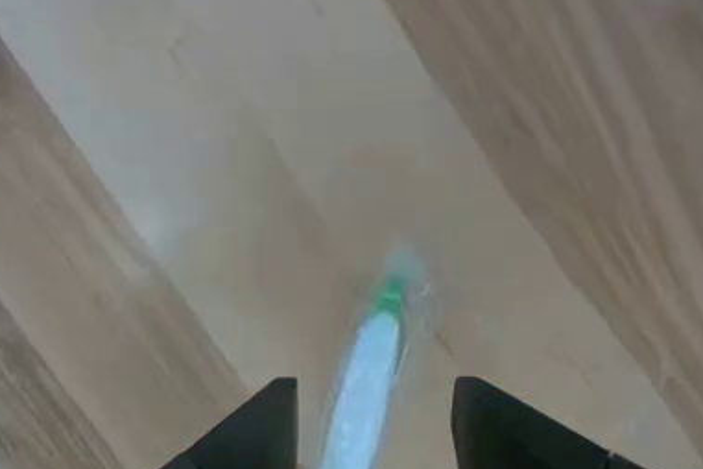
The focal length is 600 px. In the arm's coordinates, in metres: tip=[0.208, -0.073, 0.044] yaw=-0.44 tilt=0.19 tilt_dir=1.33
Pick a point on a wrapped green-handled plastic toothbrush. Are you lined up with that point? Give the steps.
Wrapped green-handled plastic toothbrush: at (355, 421)
Spot straight below the gripper: (375, 334)
Error right in the picture ≈ -0.006 m
Error up in the picture ≈ -0.025 m
Picture right, in the arm's axes = (cos(yaw), sin(yaw)) = (cos(-0.44), sin(-0.44)) = (0.905, -0.426)
Picture up, in the arm's axes = (-sin(yaw), cos(yaw)) = (0.426, 0.905)
Move = error right × picture right + error up × picture up = -0.006 × (0.905, -0.426) + (-0.025) × (0.426, 0.905) = (-0.016, -0.020) m
New position = tip + move = (0.208, -0.073) + (-0.016, -0.020) = (0.192, -0.093) m
Length of the move = √((-0.016)² + (-0.020)²) = 0.026 m
Lined up (within 0.02 m)? 0.026 ≥ 0.02, so no
